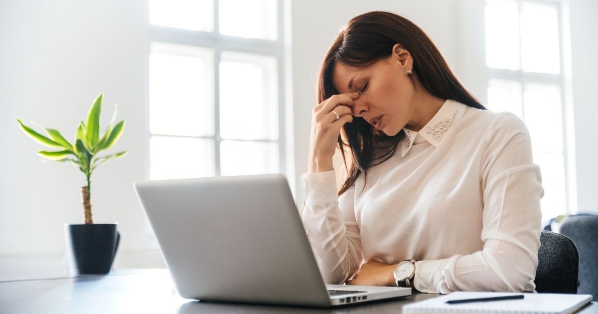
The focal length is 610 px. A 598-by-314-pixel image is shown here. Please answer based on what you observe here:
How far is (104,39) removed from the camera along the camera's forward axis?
3.73m

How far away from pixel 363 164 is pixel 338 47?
1.10ft

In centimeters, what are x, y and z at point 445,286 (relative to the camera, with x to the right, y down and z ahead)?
(31, 28, 130)

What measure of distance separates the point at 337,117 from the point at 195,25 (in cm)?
289

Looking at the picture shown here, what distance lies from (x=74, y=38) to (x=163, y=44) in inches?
23.7

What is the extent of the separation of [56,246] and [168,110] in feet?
3.75

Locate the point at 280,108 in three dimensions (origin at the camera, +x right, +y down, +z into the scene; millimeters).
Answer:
(-131, -351, 4398)

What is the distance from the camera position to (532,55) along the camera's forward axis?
5.86 metres

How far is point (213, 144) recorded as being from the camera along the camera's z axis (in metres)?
4.21

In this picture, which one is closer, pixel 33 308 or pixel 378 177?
pixel 33 308

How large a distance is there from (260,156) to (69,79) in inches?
56.1

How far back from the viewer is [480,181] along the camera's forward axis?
143 centimetres

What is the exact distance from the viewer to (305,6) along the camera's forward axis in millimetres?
4387

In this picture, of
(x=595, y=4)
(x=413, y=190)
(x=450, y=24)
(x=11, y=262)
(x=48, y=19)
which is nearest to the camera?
(x=413, y=190)

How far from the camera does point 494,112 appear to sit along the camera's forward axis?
1520 mm

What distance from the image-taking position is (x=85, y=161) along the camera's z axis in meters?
2.22

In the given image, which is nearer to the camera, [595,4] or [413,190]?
[413,190]

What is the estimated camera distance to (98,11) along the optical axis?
3.72 m

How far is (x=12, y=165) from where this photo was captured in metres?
3.42

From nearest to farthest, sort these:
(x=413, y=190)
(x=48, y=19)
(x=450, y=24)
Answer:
(x=413, y=190), (x=48, y=19), (x=450, y=24)

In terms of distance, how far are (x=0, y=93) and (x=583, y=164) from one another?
5.00 meters

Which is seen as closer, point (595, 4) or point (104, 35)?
point (104, 35)

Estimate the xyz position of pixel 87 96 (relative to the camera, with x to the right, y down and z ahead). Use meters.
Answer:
(-1.26, -0.36, 3.64)
